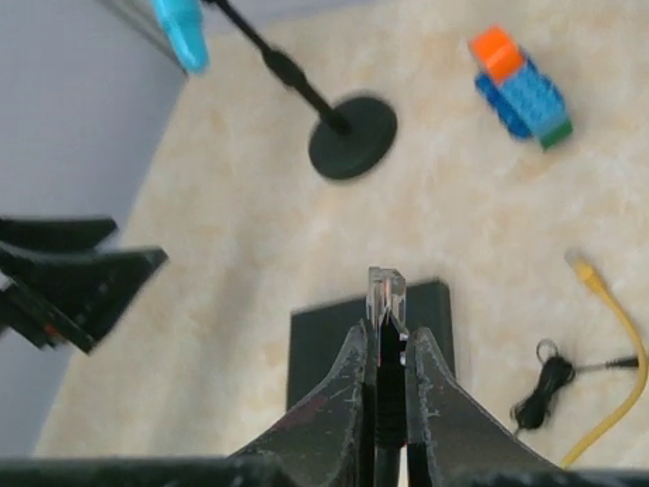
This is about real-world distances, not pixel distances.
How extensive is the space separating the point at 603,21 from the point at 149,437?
63.3cm

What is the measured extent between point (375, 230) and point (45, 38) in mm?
540

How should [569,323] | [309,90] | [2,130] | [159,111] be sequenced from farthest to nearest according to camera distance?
[159,111] → [2,130] → [309,90] → [569,323]

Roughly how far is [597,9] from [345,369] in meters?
0.594

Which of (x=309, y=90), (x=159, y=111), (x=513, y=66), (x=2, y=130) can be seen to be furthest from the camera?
(x=159, y=111)

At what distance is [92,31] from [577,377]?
0.800 meters

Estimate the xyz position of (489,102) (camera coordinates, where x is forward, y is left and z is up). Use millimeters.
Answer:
(583, -162, 139)

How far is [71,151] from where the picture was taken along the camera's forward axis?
34.95 inches

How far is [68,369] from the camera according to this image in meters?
0.806

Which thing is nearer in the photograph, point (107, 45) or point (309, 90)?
point (309, 90)

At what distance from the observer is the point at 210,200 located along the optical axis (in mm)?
790

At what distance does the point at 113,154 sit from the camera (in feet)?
3.075

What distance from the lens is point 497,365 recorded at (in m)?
0.487

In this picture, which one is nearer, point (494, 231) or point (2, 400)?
point (494, 231)

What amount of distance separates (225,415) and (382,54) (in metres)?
0.443

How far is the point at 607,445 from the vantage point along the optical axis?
1.359 ft

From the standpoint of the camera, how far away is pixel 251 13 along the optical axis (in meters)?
0.887

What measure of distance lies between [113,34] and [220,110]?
0.218 metres

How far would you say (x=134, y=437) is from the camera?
27.23 inches

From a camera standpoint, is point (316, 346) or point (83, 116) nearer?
point (316, 346)

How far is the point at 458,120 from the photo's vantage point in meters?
0.618

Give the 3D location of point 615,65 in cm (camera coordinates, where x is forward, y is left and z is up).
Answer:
(53.7, -27.2, 16.7)

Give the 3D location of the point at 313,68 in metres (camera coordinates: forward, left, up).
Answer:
(0.785, 0.011, 0.222)
